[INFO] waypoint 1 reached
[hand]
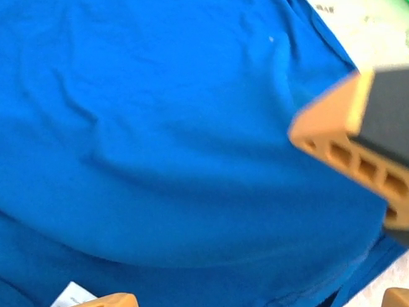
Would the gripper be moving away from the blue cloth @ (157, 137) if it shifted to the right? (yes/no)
Yes.
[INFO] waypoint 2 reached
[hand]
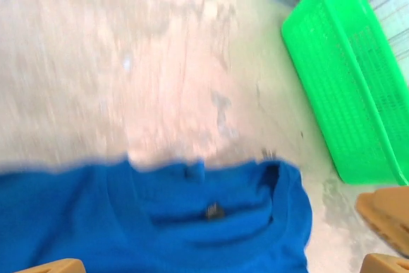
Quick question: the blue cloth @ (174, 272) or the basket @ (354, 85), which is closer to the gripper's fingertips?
The blue cloth.
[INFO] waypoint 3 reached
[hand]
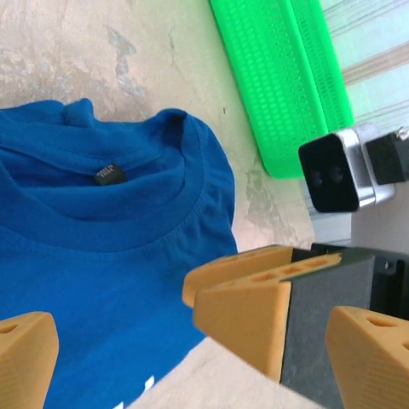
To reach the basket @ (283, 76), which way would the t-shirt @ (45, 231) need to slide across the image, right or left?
Right.
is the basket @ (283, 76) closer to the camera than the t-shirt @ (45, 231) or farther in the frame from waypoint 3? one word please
Farther.
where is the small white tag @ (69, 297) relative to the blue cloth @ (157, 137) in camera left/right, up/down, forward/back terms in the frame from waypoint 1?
4.0cm to the left, 11.6cm down and 6.5cm back.
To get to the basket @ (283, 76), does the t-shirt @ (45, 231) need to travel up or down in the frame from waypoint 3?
Up.
